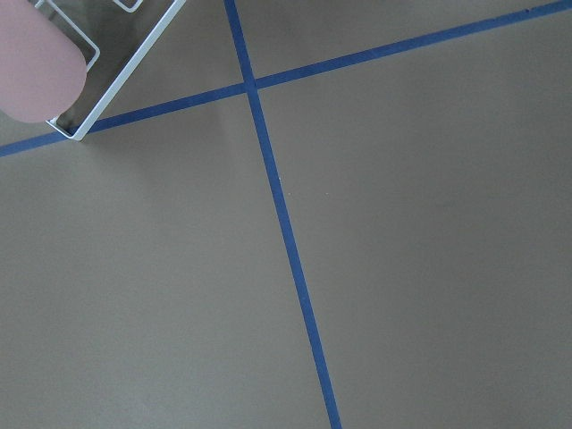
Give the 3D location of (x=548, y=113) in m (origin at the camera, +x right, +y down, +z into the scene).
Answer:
(0.244, -0.097, 0.385)

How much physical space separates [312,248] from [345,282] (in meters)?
0.045

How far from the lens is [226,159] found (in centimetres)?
39.1

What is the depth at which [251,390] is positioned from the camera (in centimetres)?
39.7

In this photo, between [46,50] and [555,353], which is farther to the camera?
[555,353]

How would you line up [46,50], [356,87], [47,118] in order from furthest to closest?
[356,87], [47,118], [46,50]

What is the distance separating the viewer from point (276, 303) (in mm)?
394

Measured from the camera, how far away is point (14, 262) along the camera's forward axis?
396 mm

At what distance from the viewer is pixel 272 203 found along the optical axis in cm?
39.2

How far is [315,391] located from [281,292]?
0.101 m

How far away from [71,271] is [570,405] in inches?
19.42

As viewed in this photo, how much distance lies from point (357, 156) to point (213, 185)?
13.9 centimetres

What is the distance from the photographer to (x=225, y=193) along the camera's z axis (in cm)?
39.2

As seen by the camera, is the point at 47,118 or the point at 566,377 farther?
the point at 566,377

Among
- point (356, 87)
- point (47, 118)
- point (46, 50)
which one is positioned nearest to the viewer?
point (46, 50)

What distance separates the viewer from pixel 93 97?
0.388 m

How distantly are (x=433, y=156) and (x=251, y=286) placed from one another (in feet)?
0.689

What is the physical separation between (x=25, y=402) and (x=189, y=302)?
188 mm

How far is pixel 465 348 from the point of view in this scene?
394 mm

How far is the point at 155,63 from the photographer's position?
0.389 meters

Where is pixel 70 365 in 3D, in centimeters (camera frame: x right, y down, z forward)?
(-20.8, 14.3, 39.8)

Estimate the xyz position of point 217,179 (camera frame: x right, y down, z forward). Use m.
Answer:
(-0.065, -0.036, 0.392)
